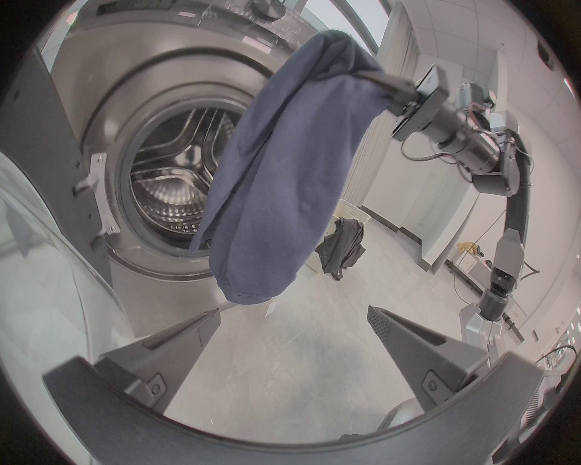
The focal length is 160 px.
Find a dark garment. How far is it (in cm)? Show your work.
Pixel: (339, 249)
Edges: (324, 272), (360, 222)
Apparent size = sqrt((360 - 324)^2 + (272 - 222)^2) = 62 px
Physical size: about 29.6 cm
Distance = focal length * physical size / apparent size = 160 * 29.6 / 62 = 76.4 cm
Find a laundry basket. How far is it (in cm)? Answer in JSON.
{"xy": [343, 210], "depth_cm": 103.0}
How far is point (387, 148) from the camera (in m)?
1.855
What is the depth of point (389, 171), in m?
1.970
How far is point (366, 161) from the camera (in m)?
1.638
